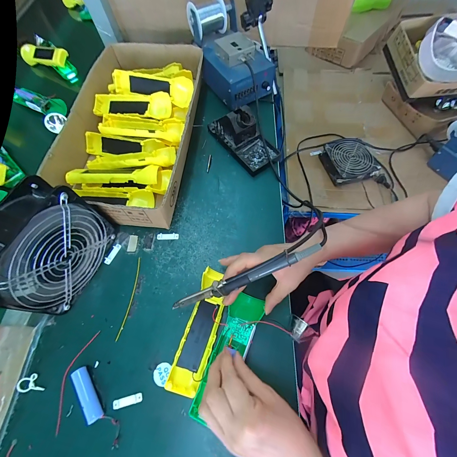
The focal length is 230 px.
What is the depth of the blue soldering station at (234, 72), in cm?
51.5
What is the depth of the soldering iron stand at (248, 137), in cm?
45.4
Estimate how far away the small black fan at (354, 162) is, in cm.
65.3
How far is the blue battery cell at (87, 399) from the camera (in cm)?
30.1
